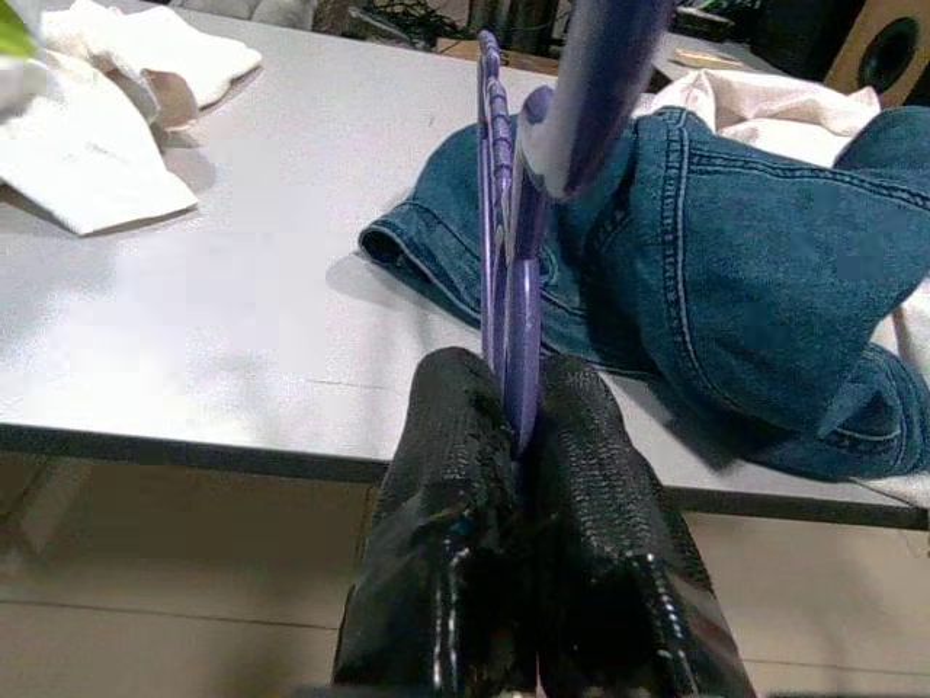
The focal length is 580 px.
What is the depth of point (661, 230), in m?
0.25
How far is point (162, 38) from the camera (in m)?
0.52
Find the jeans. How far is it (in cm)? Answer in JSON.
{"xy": [721, 268], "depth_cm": 23.0}
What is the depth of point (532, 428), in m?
0.08
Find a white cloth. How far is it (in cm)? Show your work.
Pixel: (79, 153)
Edges: (23, 107), (173, 212)
Span in pixels = √((173 − 23)² + (212 − 107)²) = 183 px
Physical span ≈ 10.5 cm
Distance = focal length × physical span / span in pixels = 580 × 10.5 / 183 = 33.3 cm
